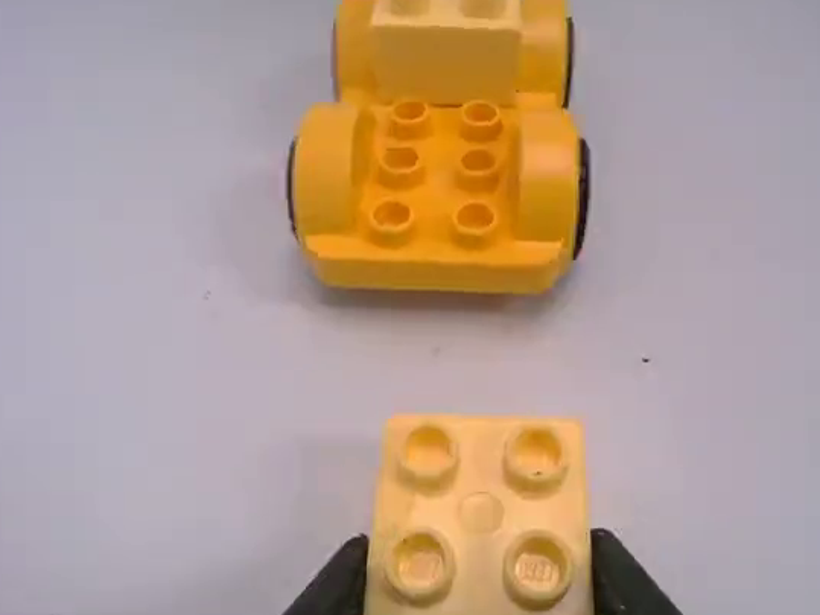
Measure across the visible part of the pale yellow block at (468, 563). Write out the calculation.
Physical span ~ 3.2 cm
Edges: (368, 563), (589, 563)
Span in the image = 589 - 368 = 221 px
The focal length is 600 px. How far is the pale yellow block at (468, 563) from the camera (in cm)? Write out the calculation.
Distance from the camera = focal length * physical span / span in the image = 600 * 3.2 / 221 = 8.7 cm
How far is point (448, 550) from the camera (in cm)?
8.4
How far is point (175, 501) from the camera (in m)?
0.109
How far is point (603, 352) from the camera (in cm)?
12.7
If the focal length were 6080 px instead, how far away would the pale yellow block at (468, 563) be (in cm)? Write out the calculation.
Distance from the camera = focal length * physical span / span in the image = 6080 * 3.2 / 221 = 88.0 cm
